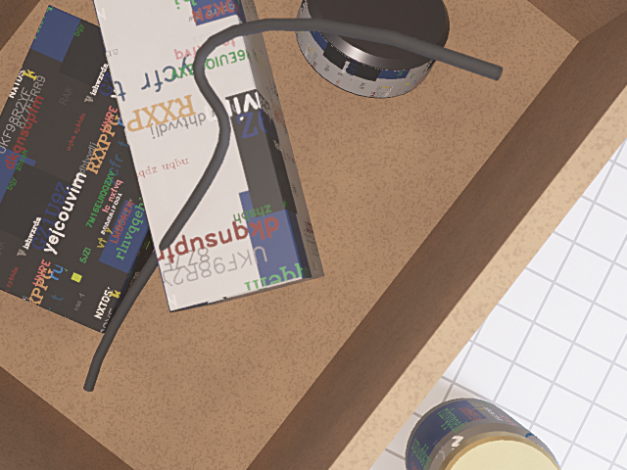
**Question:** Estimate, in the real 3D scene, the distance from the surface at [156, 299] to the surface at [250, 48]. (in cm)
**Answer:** 20.5

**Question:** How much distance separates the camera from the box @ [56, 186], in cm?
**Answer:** 53.4

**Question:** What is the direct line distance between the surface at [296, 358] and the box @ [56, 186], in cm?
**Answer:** 17.9

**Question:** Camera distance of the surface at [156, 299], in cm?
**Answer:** 60.1

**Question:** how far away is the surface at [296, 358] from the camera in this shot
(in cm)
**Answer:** 60.4

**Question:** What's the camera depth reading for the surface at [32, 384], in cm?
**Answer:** 59.8

